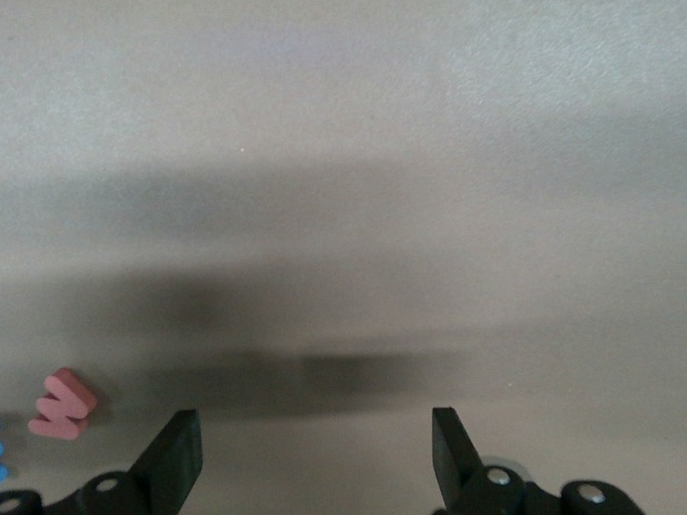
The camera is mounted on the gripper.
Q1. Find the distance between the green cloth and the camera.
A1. can't see any green cloth

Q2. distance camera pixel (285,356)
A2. 20.4 cm

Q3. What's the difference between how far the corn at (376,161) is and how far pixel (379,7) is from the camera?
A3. not in this picture

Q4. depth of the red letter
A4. 21.2 cm

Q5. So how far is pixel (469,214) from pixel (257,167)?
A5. 8.8 cm

